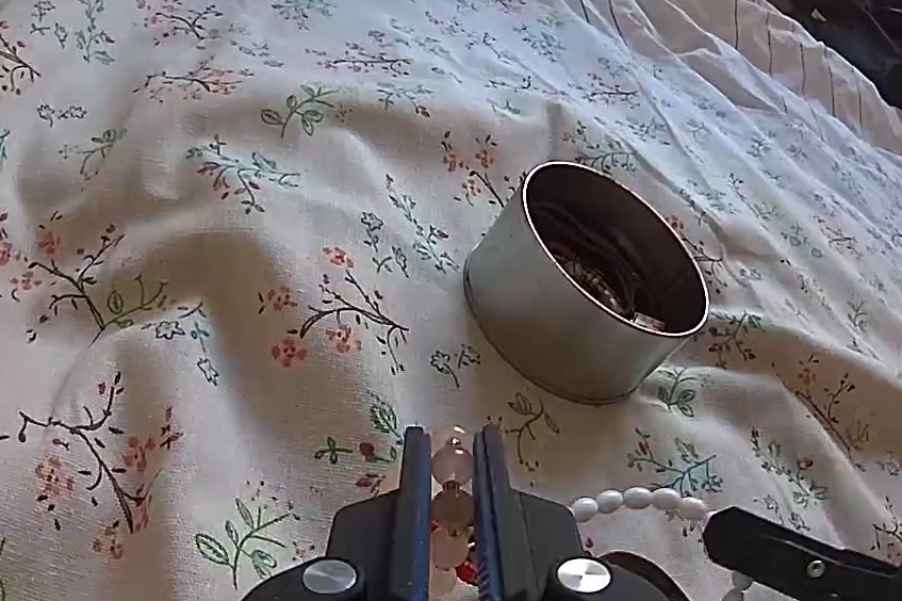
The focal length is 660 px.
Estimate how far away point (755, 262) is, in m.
0.364
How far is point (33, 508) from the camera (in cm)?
13.2
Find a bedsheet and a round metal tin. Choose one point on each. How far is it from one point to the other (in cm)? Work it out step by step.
Bedsheet: pixel (22, 230), depth ≈ 21.7 cm
Round metal tin: pixel (583, 297), depth ≈ 23.6 cm
Offset in the image plane ≈ 21.5 cm
Depth offset = 23.6 - 21.7 = 1.9 cm
Straight-line distance = √(offset in the image plane² + depth offset²) = √(21.5² + 1.9²) = 21.6 cm
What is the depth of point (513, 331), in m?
0.260
